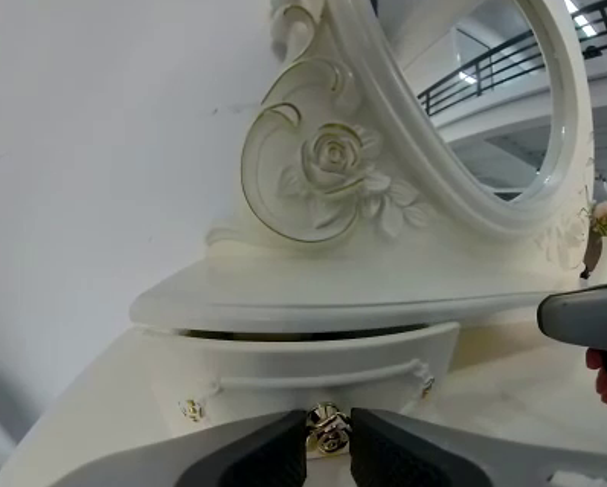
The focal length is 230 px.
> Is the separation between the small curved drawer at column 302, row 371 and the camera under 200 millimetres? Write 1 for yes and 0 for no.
1
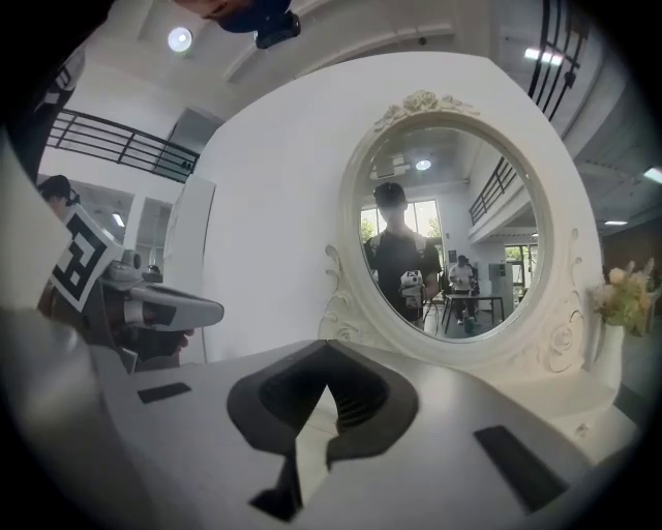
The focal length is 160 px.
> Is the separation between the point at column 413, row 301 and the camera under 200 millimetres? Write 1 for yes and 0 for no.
0
